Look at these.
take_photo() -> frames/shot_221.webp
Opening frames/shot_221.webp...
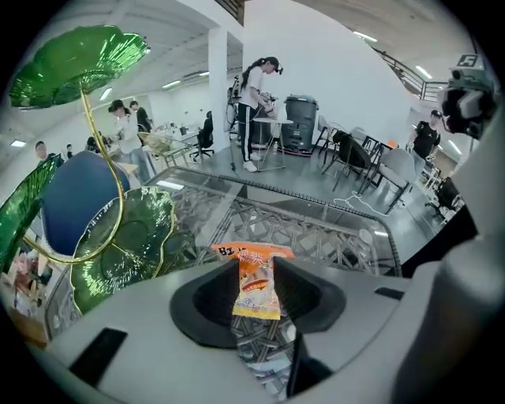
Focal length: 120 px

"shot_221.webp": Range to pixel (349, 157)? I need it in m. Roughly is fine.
It's 1.1 metres away.

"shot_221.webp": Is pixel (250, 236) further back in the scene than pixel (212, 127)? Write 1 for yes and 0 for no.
0

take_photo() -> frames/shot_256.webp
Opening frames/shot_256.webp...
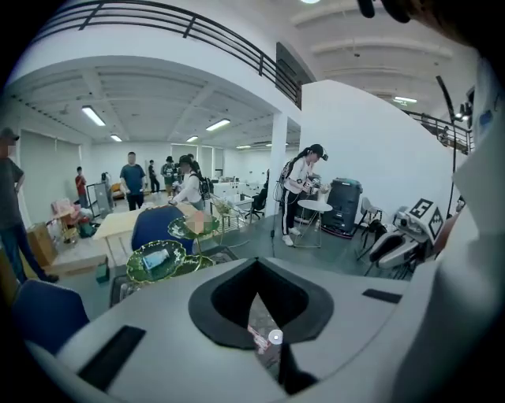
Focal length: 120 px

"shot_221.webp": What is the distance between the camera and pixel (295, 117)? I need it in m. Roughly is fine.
Roughly 1.7 metres from the viewpoint.

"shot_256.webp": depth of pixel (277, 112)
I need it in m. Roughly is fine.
Pixel (277, 112) sits about 2.3 metres away.

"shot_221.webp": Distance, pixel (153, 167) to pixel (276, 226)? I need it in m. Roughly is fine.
Somewhere around 2.0 metres.

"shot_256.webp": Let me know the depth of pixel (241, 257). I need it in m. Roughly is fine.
1.4 metres from the camera.

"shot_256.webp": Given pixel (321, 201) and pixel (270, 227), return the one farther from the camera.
The farther one is pixel (270, 227).

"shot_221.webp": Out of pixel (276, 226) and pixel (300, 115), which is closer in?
Pixel (276, 226) is the nearer one.

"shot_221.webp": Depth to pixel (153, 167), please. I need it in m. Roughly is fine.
1.4 metres.

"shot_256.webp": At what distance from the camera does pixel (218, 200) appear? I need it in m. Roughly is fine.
Maybe 1.5 metres.

